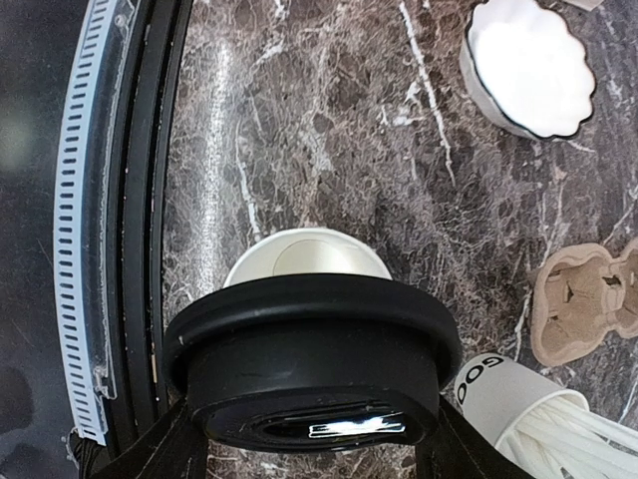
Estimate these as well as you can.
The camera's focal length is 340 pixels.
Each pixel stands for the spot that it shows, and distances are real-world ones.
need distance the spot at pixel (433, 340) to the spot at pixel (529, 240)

26.0 cm

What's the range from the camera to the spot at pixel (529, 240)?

26.8 cm

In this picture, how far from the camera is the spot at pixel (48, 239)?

27.1 cm

